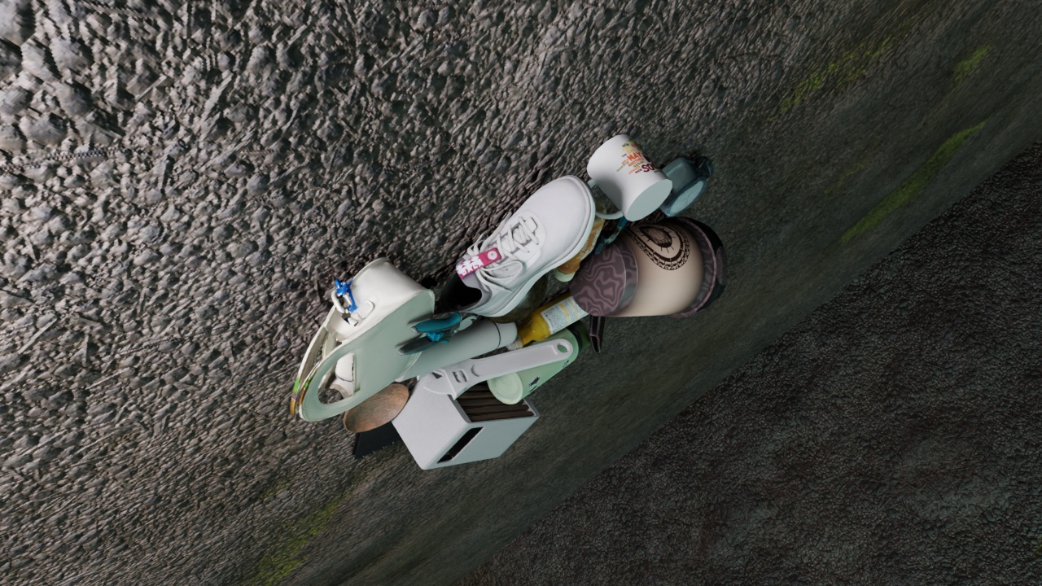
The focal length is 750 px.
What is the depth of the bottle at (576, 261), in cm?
109.3
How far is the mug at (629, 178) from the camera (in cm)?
99.7
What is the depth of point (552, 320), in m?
1.258
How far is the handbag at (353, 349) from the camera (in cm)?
89.4
